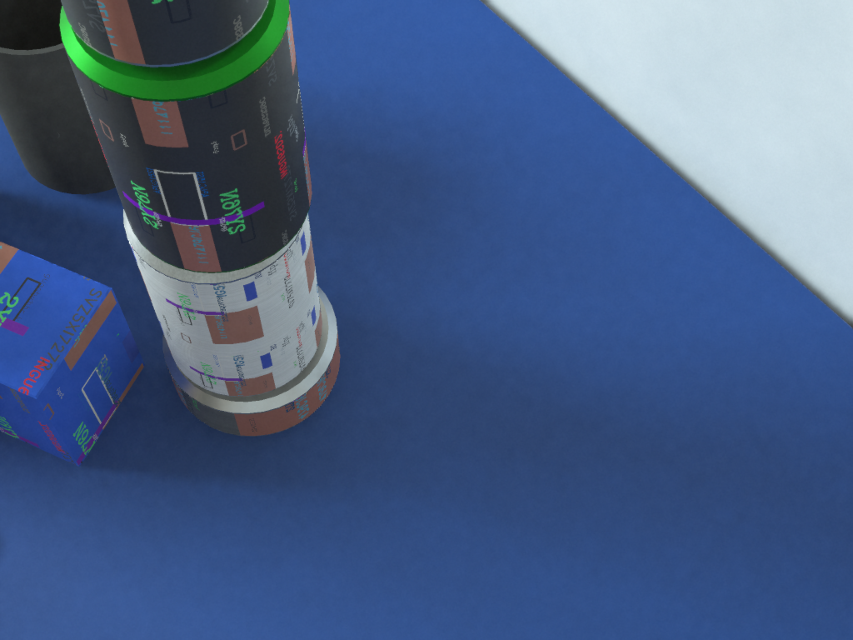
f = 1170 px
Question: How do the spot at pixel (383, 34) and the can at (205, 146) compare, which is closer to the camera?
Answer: the can at (205, 146)

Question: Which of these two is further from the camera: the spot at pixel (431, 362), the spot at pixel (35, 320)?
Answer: the spot at pixel (431, 362)

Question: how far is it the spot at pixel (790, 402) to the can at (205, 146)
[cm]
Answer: 34.5 cm

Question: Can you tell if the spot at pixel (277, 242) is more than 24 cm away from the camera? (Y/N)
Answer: Y

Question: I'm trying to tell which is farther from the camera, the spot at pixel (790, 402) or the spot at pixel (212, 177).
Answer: the spot at pixel (790, 402)

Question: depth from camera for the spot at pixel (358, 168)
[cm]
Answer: 66.2 cm

